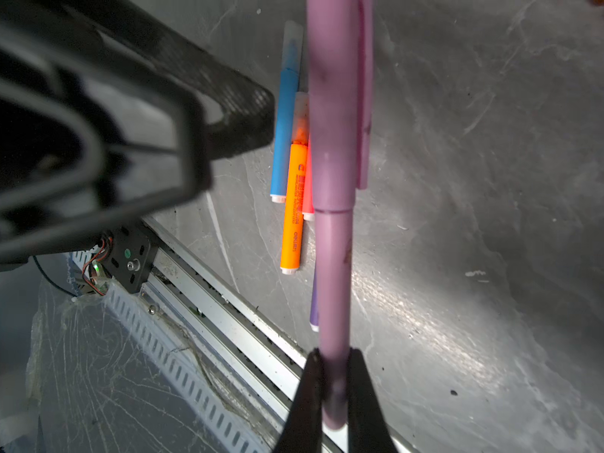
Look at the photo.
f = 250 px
**Could you work out the distance between pixel (261, 119) and pixel (124, 371)?
A. 1.66 m B. 0.79 m C. 0.37 m D. 3.51 m**
C

**what is distance of pixel (371, 365) to the camera
A. 0.19 m B. 0.74 m C. 0.38 m D. 1.46 m**
A

**When you look at this picture and think about how far things are from the camera, which would you say is nearer, pixel (124, 371) or pixel (403, 108)?
A. pixel (124, 371) B. pixel (403, 108)**
B

**Estimate the true distance between pixel (371, 365) and pixel (479, 412).
A. 0.15 m B. 0.21 m C. 0.07 m D. 0.10 m**
C

**What distance separates pixel (497, 15) from pixel (403, 108)?
A. 0.07 m B. 0.05 m**
A

**Please tell me the depth of pixel (261, 119) as seen from the camera.
A. 0.04 m B. 0.08 m C. 0.02 m**
B

**Does pixel (497, 15) or pixel (60, 386) sit farther from the camera?
A. pixel (497, 15) B. pixel (60, 386)**
B

